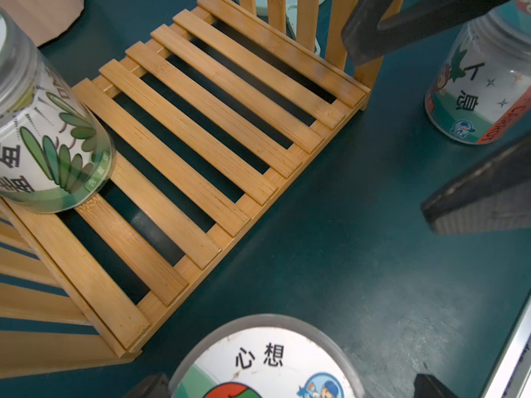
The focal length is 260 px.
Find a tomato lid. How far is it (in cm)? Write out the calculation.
Pixel: (267, 386)
Edges: (171, 379), (358, 379)
Size in pixels = 358 − 171 = 187 px
Actual size ≈ 7.0 cm
Distance from the camera = focal length × actual size ÷ size in pixels = 260 × 7.0 ÷ 187 = 9.7 cm
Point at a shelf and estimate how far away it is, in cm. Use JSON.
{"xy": [206, 118], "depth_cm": 23.9}
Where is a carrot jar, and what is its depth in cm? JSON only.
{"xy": [492, 81], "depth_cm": 18.2}
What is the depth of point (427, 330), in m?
0.184
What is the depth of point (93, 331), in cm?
18.2
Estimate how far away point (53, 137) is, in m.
0.153
